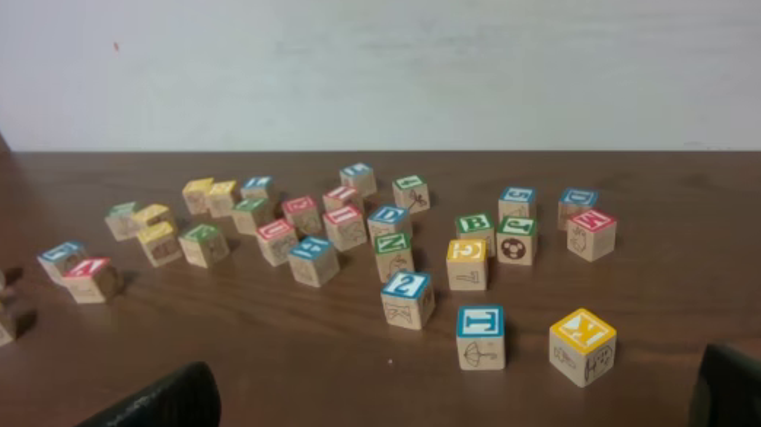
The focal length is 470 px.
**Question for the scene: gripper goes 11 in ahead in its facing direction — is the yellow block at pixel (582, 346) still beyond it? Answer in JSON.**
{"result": false}

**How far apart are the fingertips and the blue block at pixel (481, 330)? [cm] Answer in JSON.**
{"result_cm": 21.2}

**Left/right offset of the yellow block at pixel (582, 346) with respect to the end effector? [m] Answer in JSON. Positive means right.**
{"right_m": 0.081}

